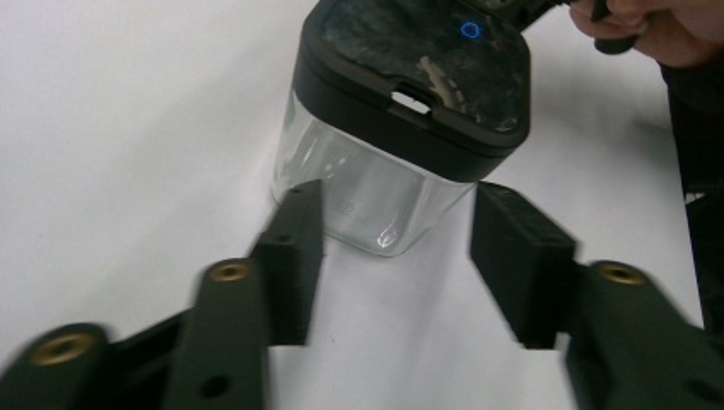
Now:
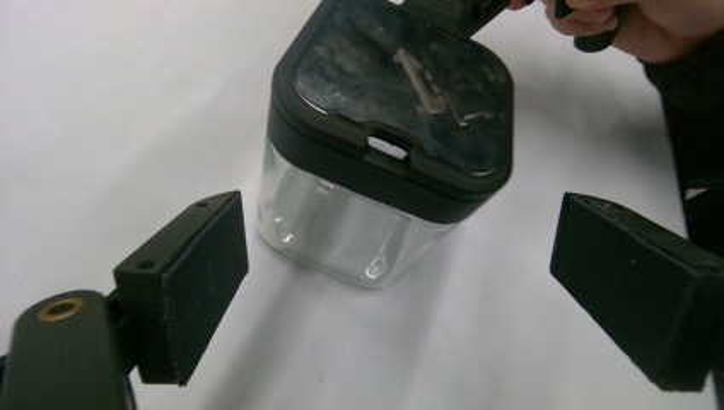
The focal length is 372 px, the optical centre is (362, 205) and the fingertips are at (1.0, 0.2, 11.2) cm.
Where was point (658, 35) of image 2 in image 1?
[683, 40]
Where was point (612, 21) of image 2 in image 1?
[642, 25]
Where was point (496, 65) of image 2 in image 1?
[514, 35]
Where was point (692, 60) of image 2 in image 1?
[717, 66]
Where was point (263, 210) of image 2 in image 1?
[280, 173]
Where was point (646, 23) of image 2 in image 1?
[673, 28]
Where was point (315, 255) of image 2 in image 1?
[329, 222]
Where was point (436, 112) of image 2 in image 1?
[458, 73]
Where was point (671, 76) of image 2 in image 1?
[692, 80]
